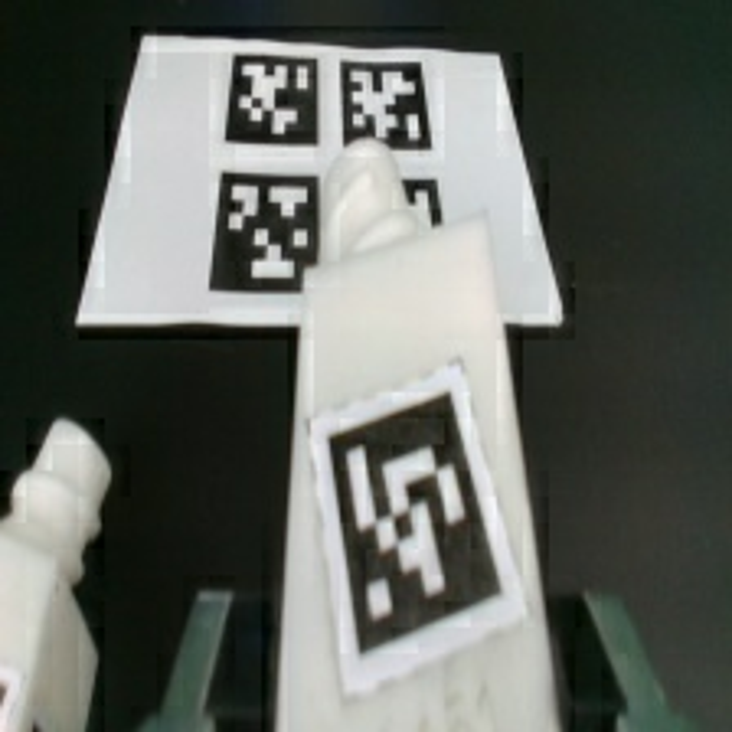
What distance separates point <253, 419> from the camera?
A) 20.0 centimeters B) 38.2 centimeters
A
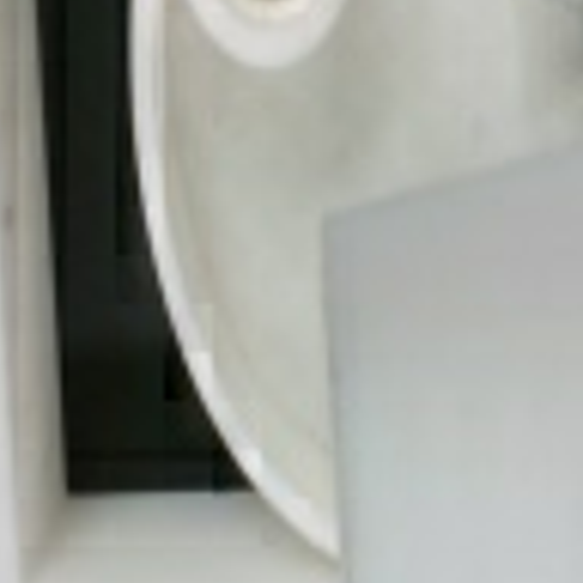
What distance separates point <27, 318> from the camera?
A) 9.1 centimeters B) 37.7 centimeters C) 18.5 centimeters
C
